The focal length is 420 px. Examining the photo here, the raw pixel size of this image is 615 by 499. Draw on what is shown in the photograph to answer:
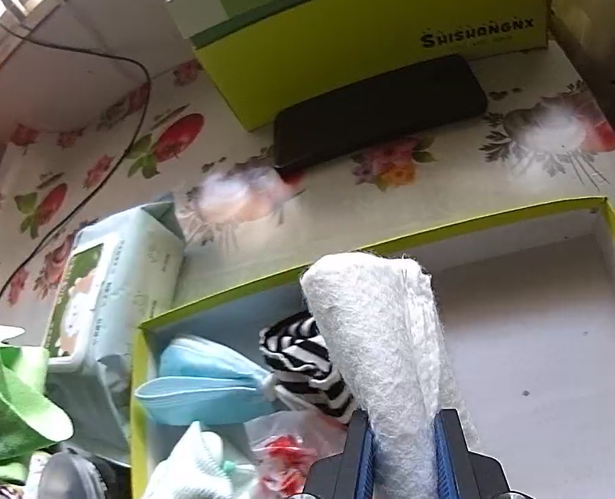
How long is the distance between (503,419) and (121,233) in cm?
25.8

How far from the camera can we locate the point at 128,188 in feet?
1.379

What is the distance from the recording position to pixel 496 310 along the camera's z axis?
19.2cm

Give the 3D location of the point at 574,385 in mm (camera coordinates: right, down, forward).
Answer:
(122, 61, 156)

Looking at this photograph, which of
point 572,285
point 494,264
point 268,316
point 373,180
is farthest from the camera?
point 373,180

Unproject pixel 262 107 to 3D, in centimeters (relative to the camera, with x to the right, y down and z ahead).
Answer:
(-4.2, -12.3, 34.9)

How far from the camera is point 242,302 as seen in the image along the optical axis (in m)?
0.238

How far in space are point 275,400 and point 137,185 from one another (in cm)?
30.3

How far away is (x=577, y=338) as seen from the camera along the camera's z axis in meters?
0.166

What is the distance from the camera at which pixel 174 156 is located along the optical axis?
407 millimetres

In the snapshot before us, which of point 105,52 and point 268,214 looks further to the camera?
point 105,52

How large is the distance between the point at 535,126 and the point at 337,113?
0.147 m

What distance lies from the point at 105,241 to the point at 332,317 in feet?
0.699

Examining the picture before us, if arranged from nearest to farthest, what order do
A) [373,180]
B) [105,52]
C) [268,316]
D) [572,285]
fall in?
[572,285]
[268,316]
[373,180]
[105,52]

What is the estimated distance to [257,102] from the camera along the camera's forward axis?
0.345m

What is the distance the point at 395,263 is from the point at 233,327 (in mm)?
138

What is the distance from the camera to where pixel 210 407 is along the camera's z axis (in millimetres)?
212

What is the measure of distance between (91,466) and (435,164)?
0.287 m

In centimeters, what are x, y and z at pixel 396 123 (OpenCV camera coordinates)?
(6.0, -9.1, 28.4)

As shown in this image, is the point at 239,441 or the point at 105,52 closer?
the point at 239,441

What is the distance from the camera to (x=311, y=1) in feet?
0.876

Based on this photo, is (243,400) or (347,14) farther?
(347,14)

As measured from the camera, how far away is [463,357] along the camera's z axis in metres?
0.188
